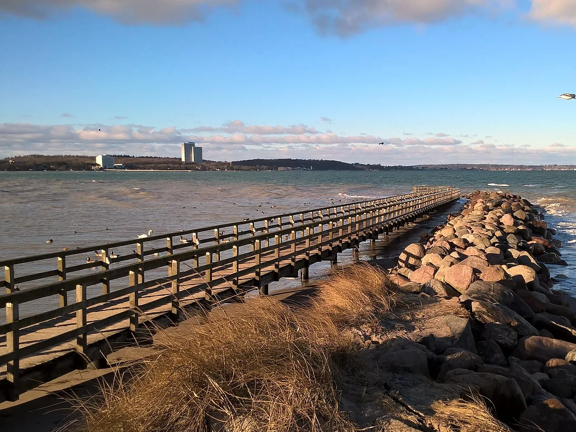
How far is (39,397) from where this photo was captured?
5956 millimetres

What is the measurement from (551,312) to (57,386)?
771 cm

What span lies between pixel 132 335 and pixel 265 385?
11.3 ft

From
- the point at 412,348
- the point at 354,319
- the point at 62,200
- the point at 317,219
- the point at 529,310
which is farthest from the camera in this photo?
the point at 62,200

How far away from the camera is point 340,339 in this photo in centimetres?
496

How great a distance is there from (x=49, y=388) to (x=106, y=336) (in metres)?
0.78

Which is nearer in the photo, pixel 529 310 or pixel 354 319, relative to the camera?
pixel 354 319

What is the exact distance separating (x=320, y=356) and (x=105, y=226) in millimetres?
24176

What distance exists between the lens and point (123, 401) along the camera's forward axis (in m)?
3.84

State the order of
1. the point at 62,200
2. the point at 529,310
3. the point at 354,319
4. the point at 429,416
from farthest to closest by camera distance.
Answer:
the point at 62,200, the point at 529,310, the point at 354,319, the point at 429,416

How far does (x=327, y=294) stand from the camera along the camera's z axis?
7772 mm

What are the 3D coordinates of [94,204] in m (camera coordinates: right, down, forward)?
(-15.45, -0.89, 45.08)

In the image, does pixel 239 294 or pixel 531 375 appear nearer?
pixel 531 375

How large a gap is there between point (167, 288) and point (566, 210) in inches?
1731

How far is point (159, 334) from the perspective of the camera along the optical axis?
5.07 m

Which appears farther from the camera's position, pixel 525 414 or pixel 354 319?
pixel 354 319

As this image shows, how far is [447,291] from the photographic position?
8911 mm

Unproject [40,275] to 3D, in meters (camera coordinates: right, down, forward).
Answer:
(-3.33, 0.80, 7.67)

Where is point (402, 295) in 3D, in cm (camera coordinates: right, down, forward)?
(176, 122, 819)

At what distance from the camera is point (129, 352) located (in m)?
6.81

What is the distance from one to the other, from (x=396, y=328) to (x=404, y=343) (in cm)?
81

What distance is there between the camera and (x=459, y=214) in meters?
31.7

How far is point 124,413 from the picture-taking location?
3.71 m
